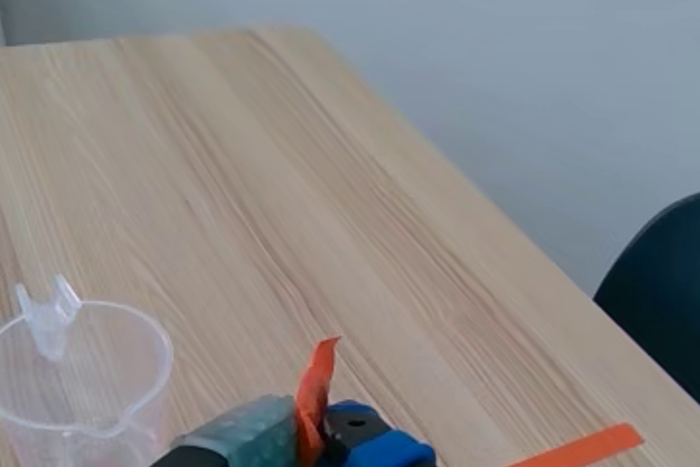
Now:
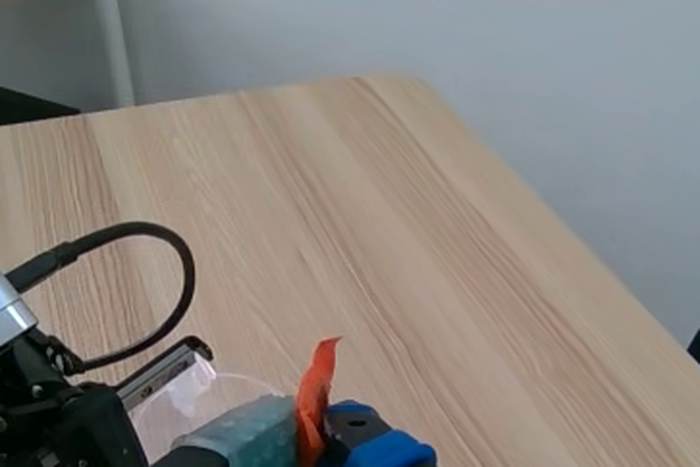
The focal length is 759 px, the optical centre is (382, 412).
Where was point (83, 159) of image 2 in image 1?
out of view
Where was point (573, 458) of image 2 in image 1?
[479, 402]
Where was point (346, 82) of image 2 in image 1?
[236, 33]
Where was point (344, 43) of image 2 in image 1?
[235, 4]
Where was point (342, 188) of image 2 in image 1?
[231, 135]
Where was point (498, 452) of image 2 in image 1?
[400, 397]
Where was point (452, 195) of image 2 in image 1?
[348, 146]
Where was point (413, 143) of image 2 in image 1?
[307, 95]
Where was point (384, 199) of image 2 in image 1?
[277, 148]
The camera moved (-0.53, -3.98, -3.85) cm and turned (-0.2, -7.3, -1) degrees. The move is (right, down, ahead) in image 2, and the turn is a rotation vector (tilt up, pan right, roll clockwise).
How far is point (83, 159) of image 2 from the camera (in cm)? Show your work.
Same point in image 1: out of view, so can't triangulate
Depth ≈ 77.4 cm
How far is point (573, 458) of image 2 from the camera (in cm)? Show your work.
Same point in image 1: (479, 402)
Lens distortion: small
With the camera's turn undone = (479, 402) rotated by (0.2, 7.3, 1) degrees = (580, 402)
Shift in y = 402 − 458 = -56 px
Pixels from centre = 402 − 412 = -10 px
Depth = (focal length × move down − pixels from centre × move ahead) ÷ shift = (759 × (-3.98) − (-10) × (-3.85)) ÷ (-56) = (-3020.82 − 38.5) ÷ (-56) = -3059.32 ÷ (-56) = 54.6 cm
